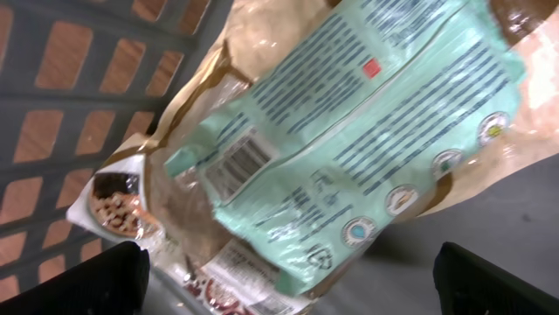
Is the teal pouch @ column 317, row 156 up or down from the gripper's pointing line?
In the gripper frame, pointing straight at the teal pouch @ column 317, row 156 requires the gripper to move up.
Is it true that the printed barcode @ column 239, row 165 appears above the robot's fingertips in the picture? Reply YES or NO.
YES.
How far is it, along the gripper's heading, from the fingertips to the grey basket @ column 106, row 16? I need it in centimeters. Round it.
4 cm.
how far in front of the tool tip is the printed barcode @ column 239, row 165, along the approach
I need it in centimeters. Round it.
The printed barcode @ column 239, row 165: 2 cm.
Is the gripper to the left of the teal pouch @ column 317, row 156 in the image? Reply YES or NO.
YES
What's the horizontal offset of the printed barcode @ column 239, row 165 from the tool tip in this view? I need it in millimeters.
14 mm left to line up with the printed barcode @ column 239, row 165.
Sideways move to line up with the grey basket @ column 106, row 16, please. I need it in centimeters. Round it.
6 cm left.
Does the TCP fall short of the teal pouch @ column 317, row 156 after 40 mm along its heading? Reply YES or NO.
NO
